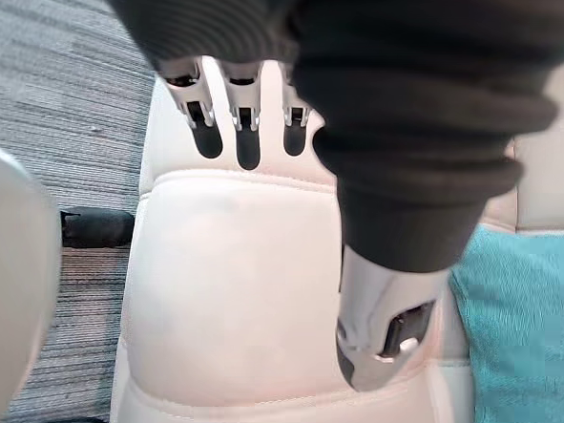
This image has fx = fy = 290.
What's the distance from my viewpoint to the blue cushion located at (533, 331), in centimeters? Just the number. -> 28.3
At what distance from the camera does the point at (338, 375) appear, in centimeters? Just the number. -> 23.1
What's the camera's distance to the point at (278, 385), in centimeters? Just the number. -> 21.6
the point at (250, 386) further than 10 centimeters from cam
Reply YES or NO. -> YES
